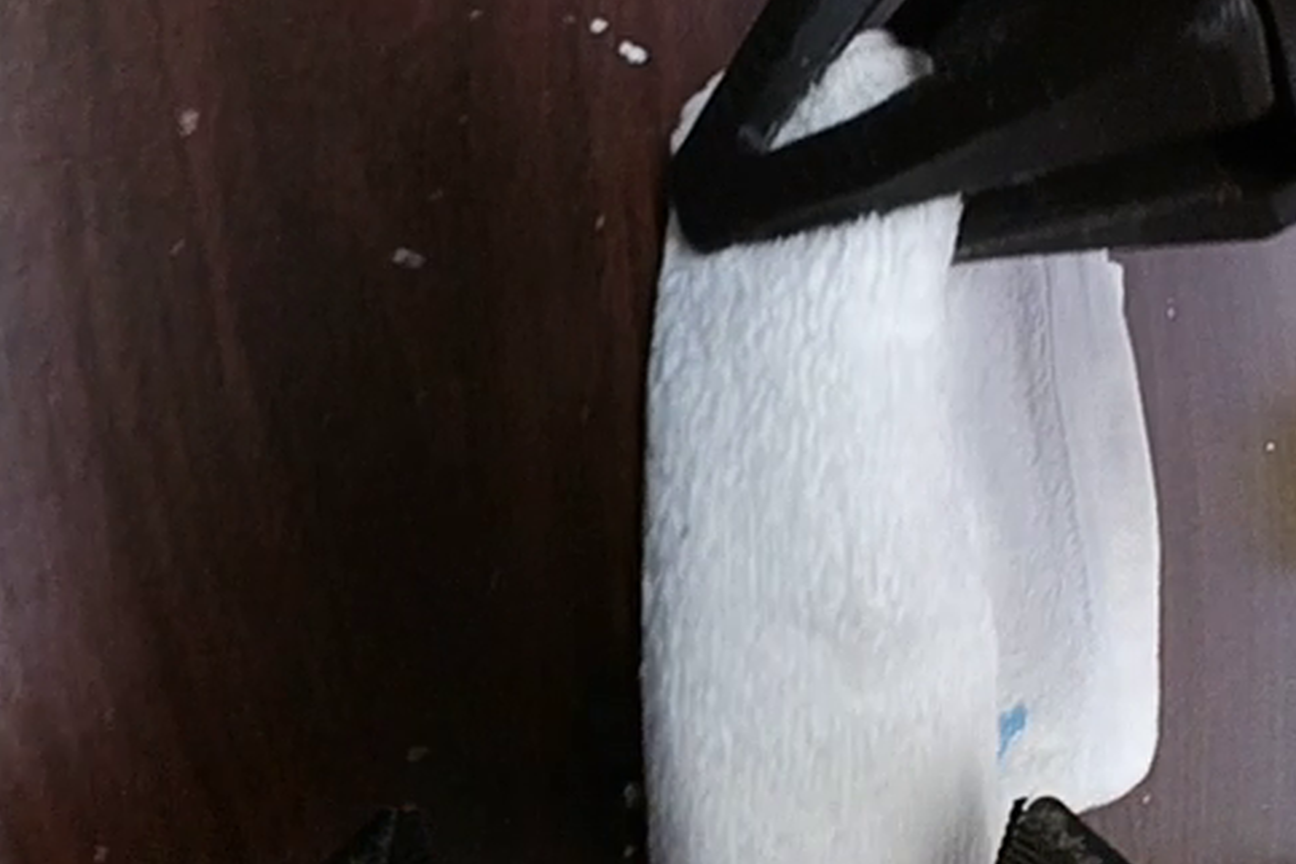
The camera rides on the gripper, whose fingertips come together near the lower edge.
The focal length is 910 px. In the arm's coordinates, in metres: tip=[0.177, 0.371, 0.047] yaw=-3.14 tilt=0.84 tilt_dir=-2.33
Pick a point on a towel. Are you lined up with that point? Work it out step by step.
Towel: pixel (900, 575)
Where the gripper would land if lowered straight down: (637, 818)
Error right in the picture ≈ 0.023 m
Error up in the picture ≈ 0.031 m
Picture right, in the arm's axes = (cos(yaw), sin(yaw)) = (cos(-3.14), sin(-3.14)) = (-1.000, -0.002)
Picture up, in the arm's axes = (-sin(yaw), cos(yaw)) = (0.002, -1.000)
Move = error right × picture right + error up × picture up = 0.023 × (-1.000, -0.002) + 0.031 × (0.002, -1.000) = (-0.023, -0.031) m
New position = tip + move = (0.177, 0.371) + (-0.023, -0.031) = (0.154, 0.340) m
Length of the move = √((-0.023)² + (-0.031)²) = 0.039 m
Lined up (within 0.02 m)? 0.039 ≥ 0.02, so no
